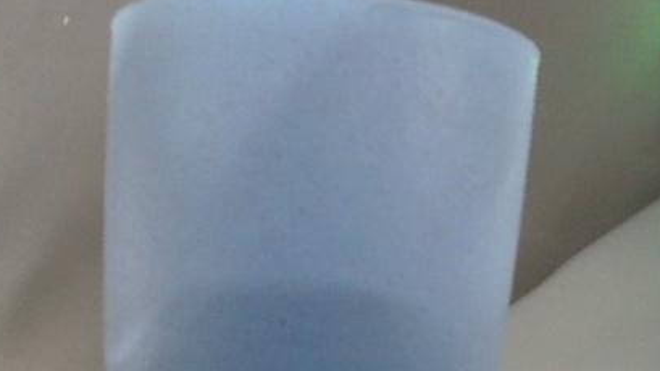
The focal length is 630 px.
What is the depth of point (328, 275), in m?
0.081
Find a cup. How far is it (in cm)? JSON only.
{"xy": [318, 144], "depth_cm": 7.9}
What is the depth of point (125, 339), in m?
0.094
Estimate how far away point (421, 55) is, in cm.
8.0
